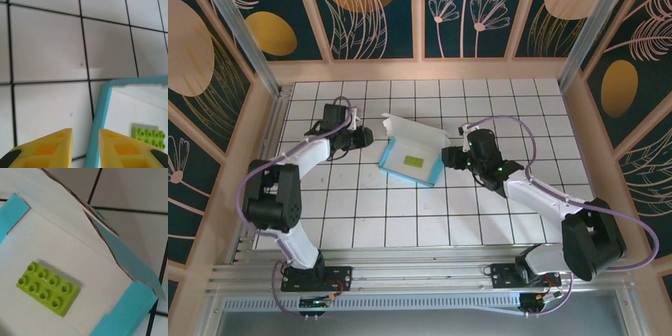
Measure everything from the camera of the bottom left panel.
**Question:** Tell me if the green toy brick located at (x=49, y=286) would slide into a 2 inches opening without touching the sides.
**Answer:** Yes.

